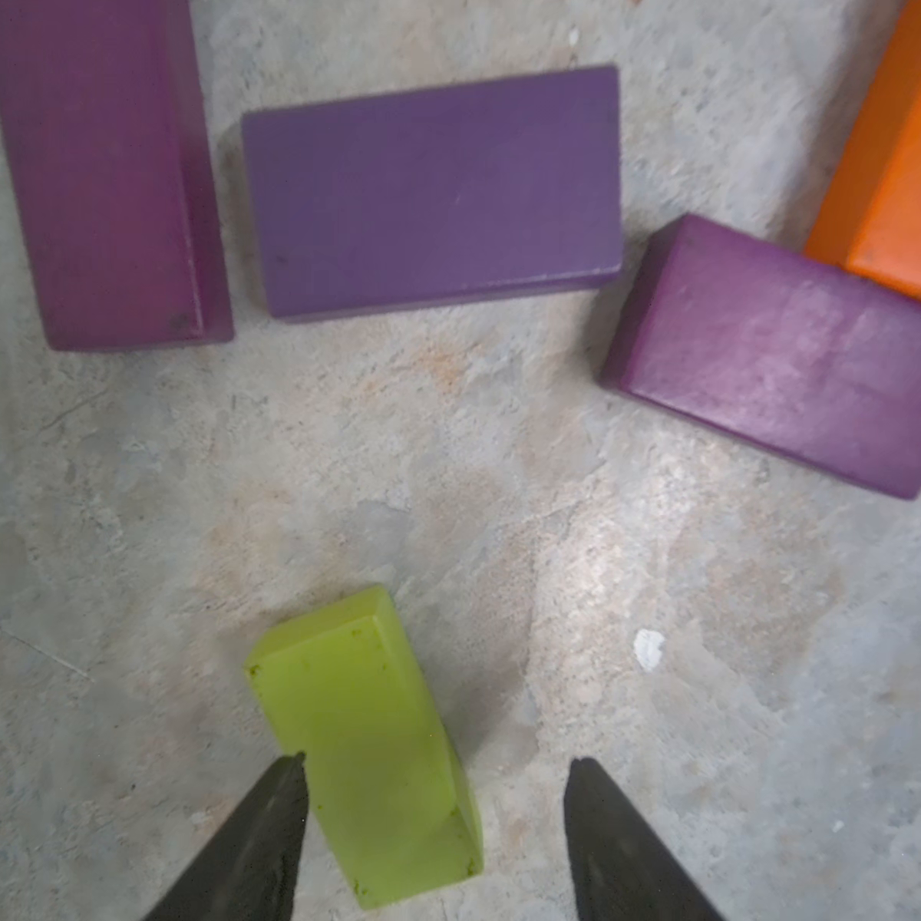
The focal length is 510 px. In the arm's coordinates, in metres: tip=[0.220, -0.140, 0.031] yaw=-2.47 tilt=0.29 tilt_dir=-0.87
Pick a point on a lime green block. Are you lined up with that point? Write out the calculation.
Lime green block: at (340, 688)
Where the gripper would land: (441, 749)
Error right in the picture ≈ -0.019 m
Error up in the picture ≈ 0.014 m
Picture right, in the arm's axes = (cos(yaw), sin(yaw)) = (cos(-2.47), sin(-2.47)) = (-0.783, -0.622)
Picture up, in the arm's axes = (-sin(yaw), cos(yaw)) = (0.622, -0.783)
Move = error right · picture right + error up · picture up = -0.019 · (-0.783, -0.622) + 0.014 · (0.622, -0.783) = (0.024, 0.001) m
Target = tip + move = (0.220, -0.140) + (0.024, 0.001) = (0.244, -0.139) m
Length of the move = √(0.024² + 0.001²) = 0.024 m
Lined up (within 0.02 m)? 0.024 ≥ 0.02, so no
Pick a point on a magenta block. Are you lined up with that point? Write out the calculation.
Magenta block: at (94, 71)
Where the gripper would land: (441, 749)
Error right in the picture ≈ -0.052 m
Error up in the picture ≈ 0.112 m
Picture right, in the arm's axes = (cos(yaw), sin(yaw)) = (cos(-2.47), sin(-2.47)) = (-0.783, -0.622)
Picture up, in the arm's axes = (-sin(yaw), cos(yaw)) = (0.622, -0.783)
Move = error right · picture right + error up · picture up = -0.052 · (-0.783, -0.622) + 0.112 · (0.622, -0.783) = (0.110, -0.055) m
Target = tip + move = (0.220, -0.140) + (0.110, -0.055) = (0.330, -0.195) m
Length of the move = √(0.110² + (-0.055)²) = 0.123 m
Lined up (within 0.02 m)? 0.123 ≥ 0.02, so no
